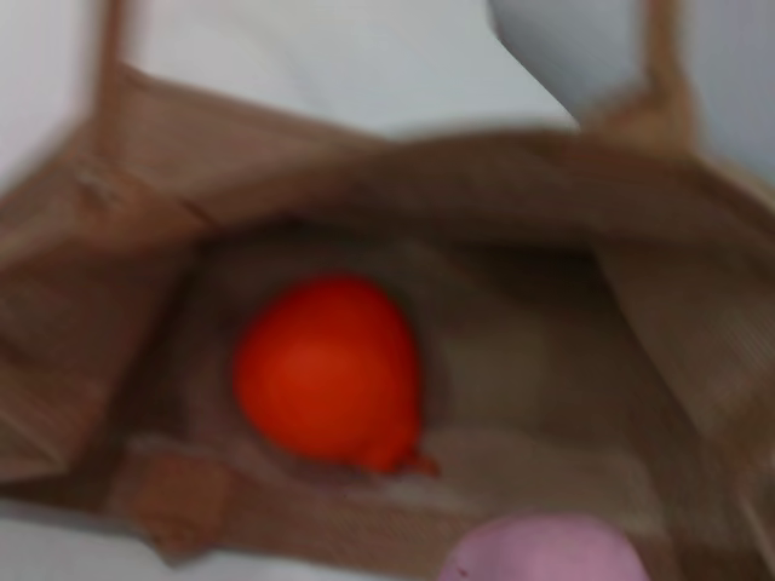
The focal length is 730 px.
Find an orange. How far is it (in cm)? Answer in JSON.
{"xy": [329, 369], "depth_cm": 31.8}
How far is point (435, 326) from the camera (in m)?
0.379
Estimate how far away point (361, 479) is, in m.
0.333
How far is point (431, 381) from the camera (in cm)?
36.3
